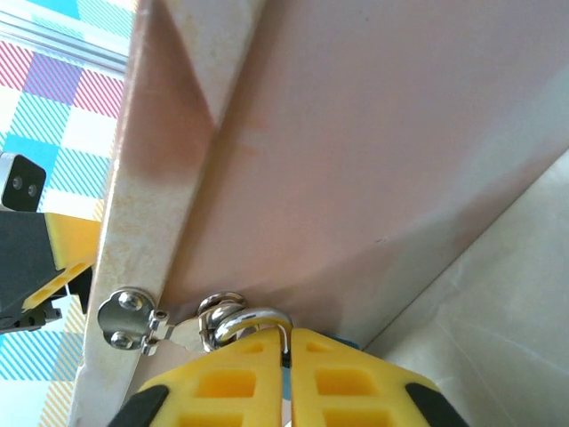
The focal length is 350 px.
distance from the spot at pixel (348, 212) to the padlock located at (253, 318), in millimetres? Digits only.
37
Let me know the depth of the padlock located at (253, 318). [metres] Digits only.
0.09
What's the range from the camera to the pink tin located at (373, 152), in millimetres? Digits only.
73
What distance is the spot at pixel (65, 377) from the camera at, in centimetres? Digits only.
65
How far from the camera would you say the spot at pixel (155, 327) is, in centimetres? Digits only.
9
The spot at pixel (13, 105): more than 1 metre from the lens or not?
No
